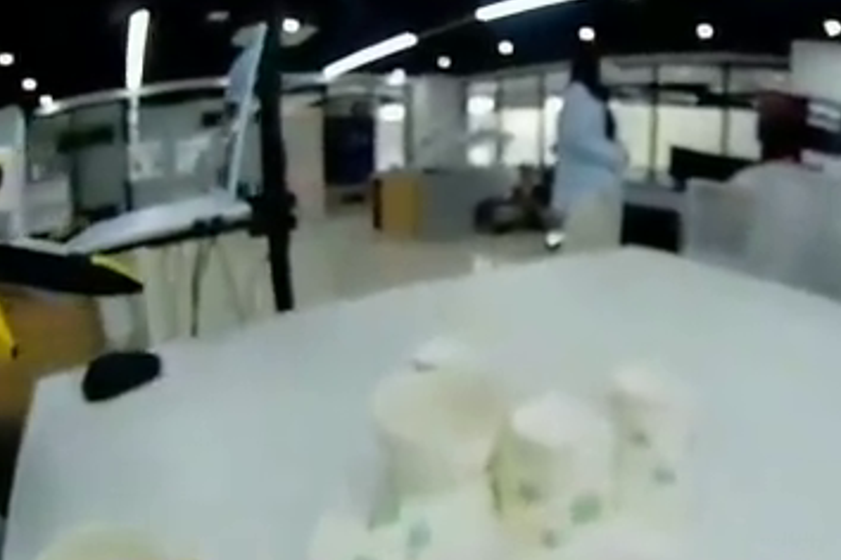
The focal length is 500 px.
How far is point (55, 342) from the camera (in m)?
1.402
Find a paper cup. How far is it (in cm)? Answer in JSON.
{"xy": [554, 449], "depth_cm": 22.5}
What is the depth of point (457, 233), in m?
5.590
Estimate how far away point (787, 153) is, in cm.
222.5
